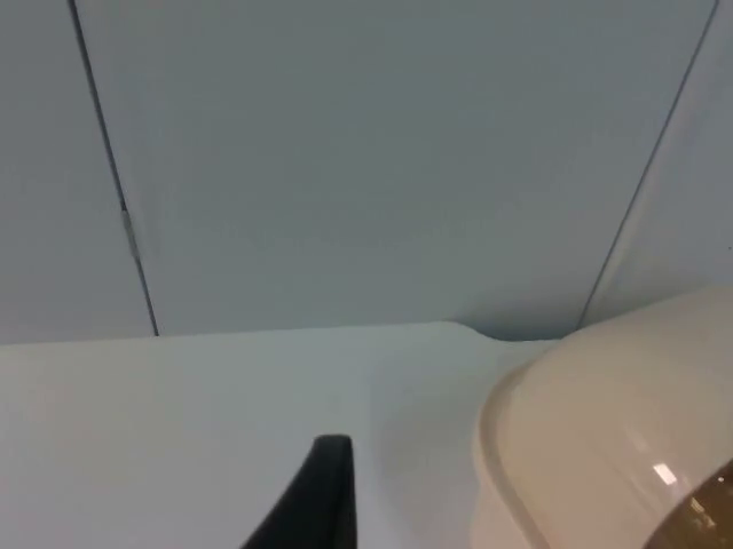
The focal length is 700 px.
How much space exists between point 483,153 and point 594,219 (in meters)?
0.13

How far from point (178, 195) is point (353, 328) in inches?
8.28

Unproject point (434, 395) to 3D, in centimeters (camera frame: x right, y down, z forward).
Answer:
(5.4, 9.2, 59.7)

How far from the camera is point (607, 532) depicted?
12.94 inches

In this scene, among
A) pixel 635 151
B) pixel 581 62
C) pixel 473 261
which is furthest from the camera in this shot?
pixel 473 261

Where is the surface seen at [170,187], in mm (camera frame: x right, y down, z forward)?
(-143, -71, 502)

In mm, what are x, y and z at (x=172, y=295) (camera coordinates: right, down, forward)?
(-165, 7, 585)

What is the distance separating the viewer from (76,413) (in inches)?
22.12

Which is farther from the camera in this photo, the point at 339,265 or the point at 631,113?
the point at 339,265

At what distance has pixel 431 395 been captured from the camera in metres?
0.60

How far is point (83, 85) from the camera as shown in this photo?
436mm

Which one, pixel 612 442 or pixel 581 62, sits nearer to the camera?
pixel 612 442

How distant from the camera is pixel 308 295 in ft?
1.99

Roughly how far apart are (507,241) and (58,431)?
0.39 metres

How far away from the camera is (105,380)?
0.59 metres

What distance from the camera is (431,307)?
63.8 centimetres

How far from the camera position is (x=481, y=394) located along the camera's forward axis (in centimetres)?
60.1

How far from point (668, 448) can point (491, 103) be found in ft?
0.88

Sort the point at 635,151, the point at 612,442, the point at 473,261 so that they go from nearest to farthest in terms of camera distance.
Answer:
1. the point at 612,442
2. the point at 635,151
3. the point at 473,261

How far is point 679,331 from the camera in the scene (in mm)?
350

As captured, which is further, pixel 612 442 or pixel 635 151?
pixel 635 151

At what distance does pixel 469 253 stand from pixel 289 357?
0.18m

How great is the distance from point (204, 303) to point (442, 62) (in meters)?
0.28
